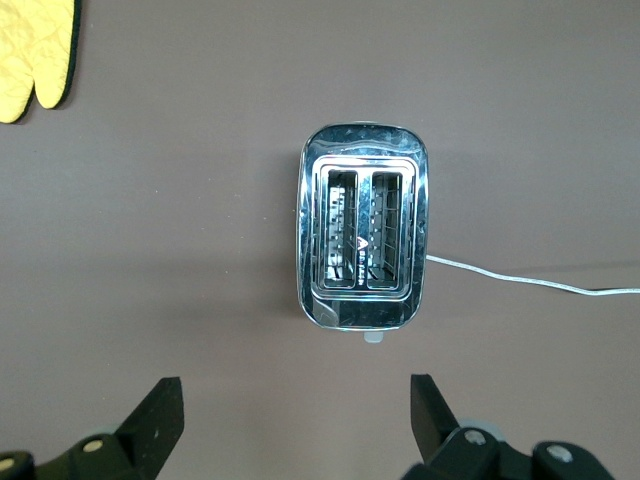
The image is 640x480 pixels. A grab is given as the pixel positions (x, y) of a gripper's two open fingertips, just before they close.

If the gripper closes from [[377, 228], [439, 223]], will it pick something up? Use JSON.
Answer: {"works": true}

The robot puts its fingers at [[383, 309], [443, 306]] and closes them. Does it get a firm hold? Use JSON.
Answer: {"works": false, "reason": "finger_hits_object"}

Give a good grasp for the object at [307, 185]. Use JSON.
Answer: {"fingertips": [[385, 228], [431, 218]]}

